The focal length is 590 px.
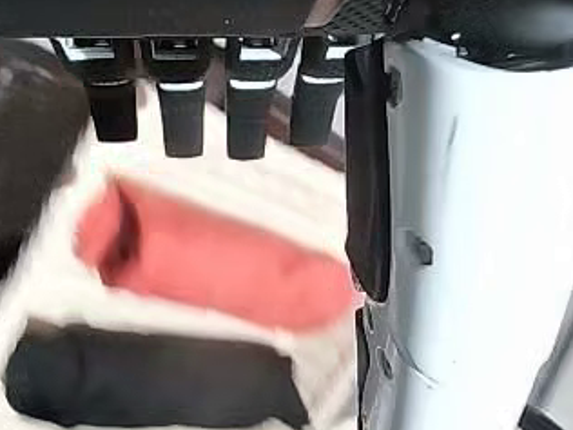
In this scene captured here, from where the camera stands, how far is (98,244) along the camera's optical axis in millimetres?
336

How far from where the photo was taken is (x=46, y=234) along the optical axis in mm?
316

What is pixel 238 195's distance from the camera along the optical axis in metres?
0.384

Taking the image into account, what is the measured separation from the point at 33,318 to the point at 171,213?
10.1cm

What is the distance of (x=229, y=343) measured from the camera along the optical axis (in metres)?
0.435

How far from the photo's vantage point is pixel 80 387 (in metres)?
0.346

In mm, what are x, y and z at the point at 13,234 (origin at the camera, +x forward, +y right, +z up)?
(620, -302, -22)

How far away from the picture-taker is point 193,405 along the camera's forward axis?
40.6 centimetres

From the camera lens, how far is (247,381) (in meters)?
0.440

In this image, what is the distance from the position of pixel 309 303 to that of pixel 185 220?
5.17 inches

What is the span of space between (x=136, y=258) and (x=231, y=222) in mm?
72

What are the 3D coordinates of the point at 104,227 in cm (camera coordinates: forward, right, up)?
(33.4, -10.7, -0.7)

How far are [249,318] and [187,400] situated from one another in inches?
2.74

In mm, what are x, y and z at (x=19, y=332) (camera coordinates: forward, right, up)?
(332, -158, -69)

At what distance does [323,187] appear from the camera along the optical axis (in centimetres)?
41.8

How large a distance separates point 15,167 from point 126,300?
321 millimetres

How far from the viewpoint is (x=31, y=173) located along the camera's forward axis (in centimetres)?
61.5
